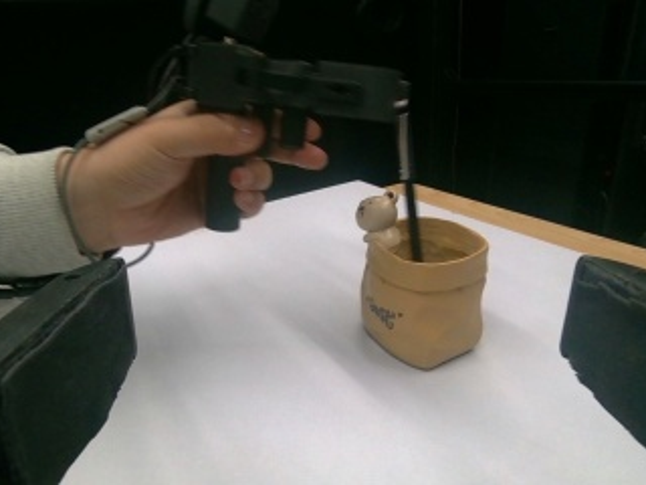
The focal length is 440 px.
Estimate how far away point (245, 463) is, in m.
0.225
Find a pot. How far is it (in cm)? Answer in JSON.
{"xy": [424, 294], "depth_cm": 25.9}
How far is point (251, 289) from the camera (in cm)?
39.5
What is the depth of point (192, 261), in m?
0.461
